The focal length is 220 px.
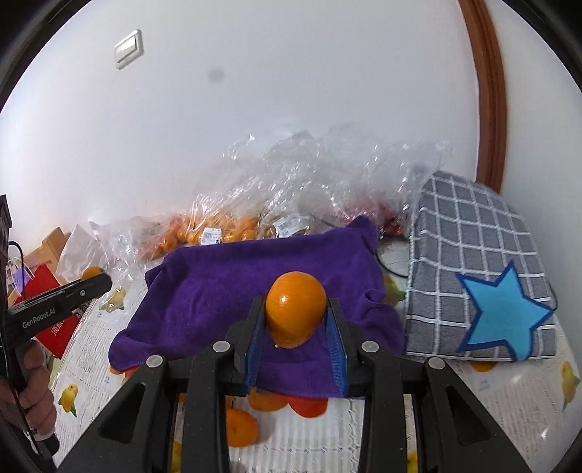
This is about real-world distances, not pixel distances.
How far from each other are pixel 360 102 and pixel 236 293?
0.418 meters

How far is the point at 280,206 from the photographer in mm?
399

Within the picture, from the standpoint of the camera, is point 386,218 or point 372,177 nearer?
point 372,177

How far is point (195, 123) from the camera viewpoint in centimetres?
39.6

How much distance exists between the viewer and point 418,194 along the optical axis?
28.2 centimetres

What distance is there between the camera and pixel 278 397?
0.623ft

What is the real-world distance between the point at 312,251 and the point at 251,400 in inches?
9.06

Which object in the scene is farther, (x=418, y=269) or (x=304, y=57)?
(x=304, y=57)

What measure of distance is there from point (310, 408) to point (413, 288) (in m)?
0.180

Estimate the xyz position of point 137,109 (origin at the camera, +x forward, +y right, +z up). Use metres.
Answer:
(0.361, -0.380, 0.332)

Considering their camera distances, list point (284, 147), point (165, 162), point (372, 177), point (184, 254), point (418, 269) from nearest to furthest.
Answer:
point (418, 269) < point (372, 177) < point (184, 254) < point (284, 147) < point (165, 162)

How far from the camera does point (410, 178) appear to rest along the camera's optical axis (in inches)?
10.72

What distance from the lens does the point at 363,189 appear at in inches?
12.78

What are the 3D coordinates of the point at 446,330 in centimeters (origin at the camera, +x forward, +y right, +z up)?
(18.8, 16.1, -8.9)

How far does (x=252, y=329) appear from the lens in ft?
0.276

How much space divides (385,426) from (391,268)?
29.2 centimetres

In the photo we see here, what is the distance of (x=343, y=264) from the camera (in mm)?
316

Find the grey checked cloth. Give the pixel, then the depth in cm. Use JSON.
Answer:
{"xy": [480, 255], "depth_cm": 23.9}
